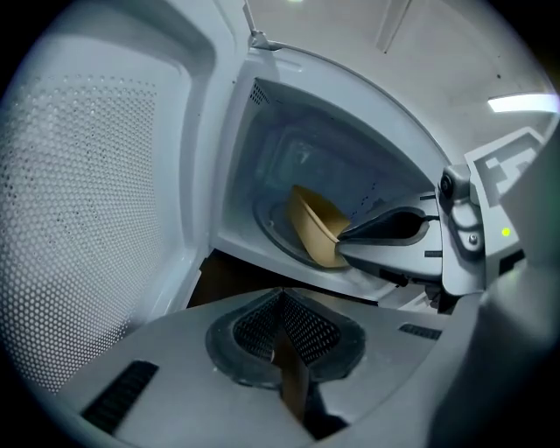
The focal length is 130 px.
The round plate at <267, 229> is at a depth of 21 cm.
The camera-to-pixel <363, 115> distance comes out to 8 cm.
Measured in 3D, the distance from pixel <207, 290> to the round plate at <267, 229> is 12 cm.
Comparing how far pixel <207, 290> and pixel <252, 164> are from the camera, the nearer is pixel <207, 290>.
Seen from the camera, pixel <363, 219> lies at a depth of 14 cm.
